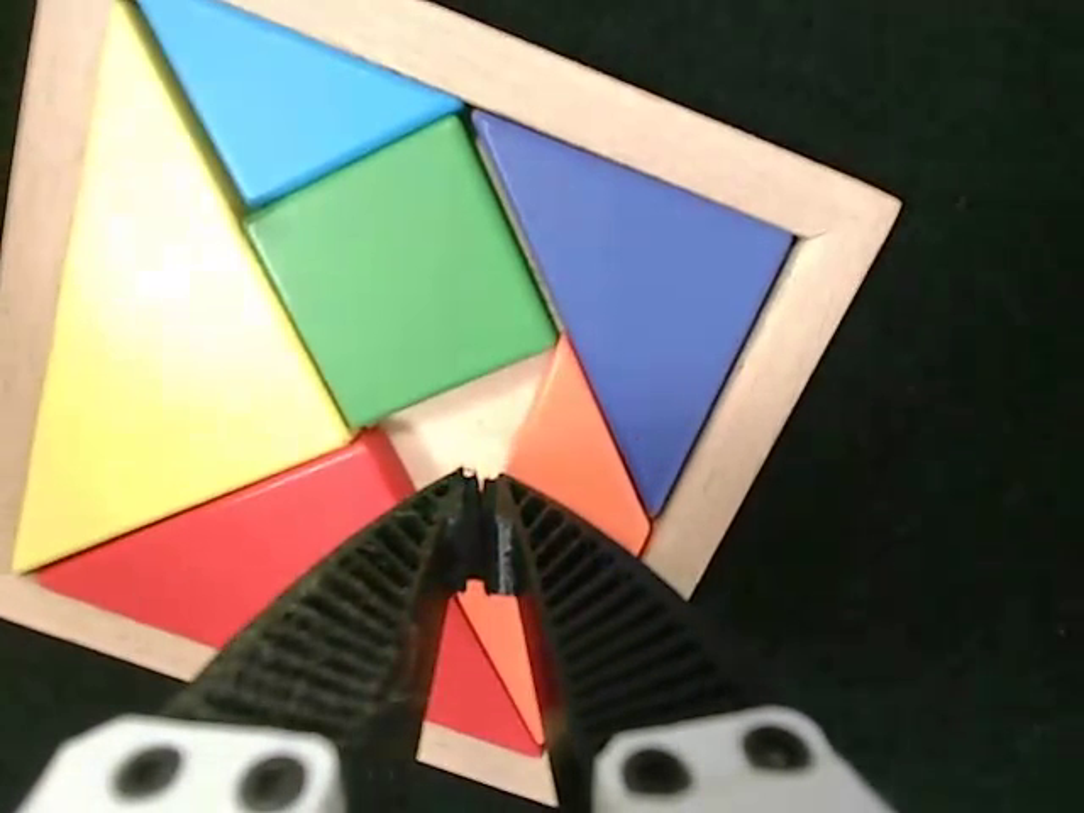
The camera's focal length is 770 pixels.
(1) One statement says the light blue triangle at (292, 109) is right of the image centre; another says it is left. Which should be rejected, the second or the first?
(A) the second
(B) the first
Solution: (B) the first
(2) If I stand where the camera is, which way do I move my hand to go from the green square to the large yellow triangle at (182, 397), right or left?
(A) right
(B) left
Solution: (B) left
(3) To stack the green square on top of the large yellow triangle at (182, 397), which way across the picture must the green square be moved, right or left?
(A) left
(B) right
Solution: (A) left
